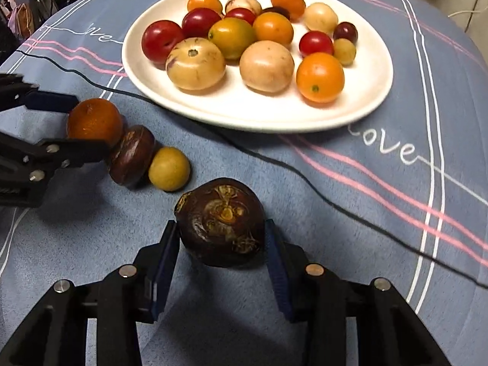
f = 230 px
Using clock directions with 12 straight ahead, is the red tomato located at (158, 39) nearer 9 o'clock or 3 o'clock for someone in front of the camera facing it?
3 o'clock
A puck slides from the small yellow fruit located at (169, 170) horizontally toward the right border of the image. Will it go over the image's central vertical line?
yes
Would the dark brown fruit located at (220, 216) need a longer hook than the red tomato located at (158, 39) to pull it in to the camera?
no
